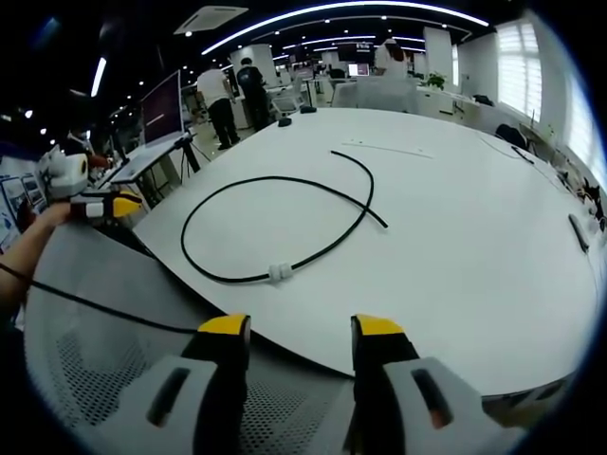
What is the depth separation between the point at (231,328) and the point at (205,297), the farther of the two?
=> Around 17.9 cm
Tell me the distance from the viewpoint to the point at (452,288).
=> Around 21.2 cm
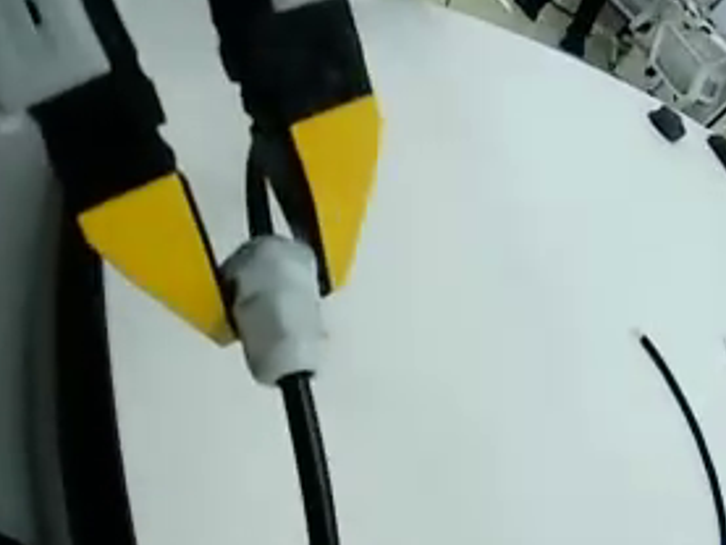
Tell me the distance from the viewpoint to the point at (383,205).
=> Around 35.1 cm
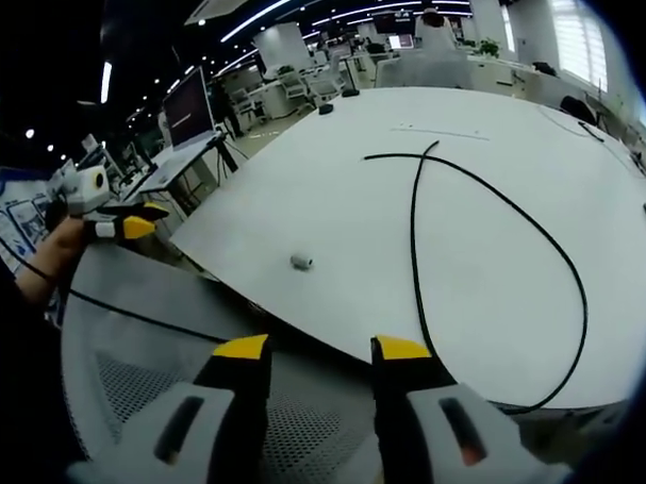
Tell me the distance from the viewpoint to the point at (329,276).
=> Around 31.3 cm
